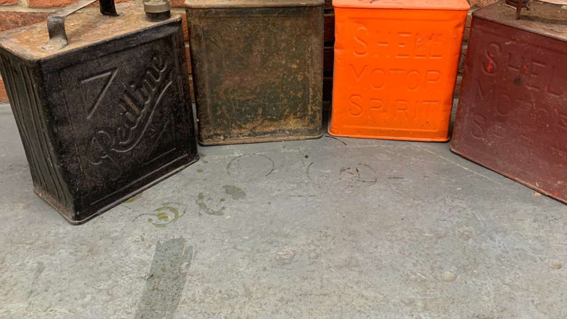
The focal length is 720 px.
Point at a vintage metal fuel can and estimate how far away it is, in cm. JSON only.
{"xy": [99, 101], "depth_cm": 105.9}
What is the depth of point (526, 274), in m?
1.003
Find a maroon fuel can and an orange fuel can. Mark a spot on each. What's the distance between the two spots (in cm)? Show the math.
Maroon fuel can: at (546, 91), depth ≈ 111.1 cm
Orange fuel can: at (395, 56), depth ≈ 122.3 cm
Offset in the image plane ≈ 23.0 cm
Depth offset = 122.3 - 111.1 = 11.2 cm
Straight-line distance = √(offset in the image plane² + depth offset²) = √(23.0² + 11.2²) = 25.6 cm
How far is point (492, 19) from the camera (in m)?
1.136
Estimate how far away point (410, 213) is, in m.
1.106
